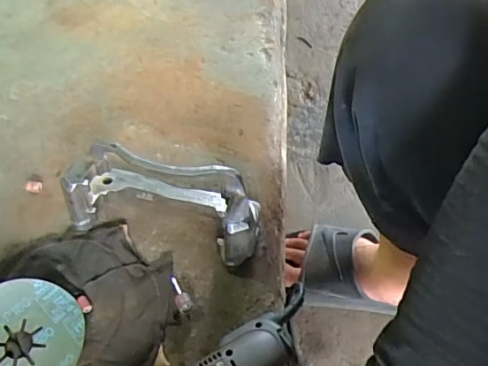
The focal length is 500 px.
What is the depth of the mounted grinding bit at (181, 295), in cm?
46.2
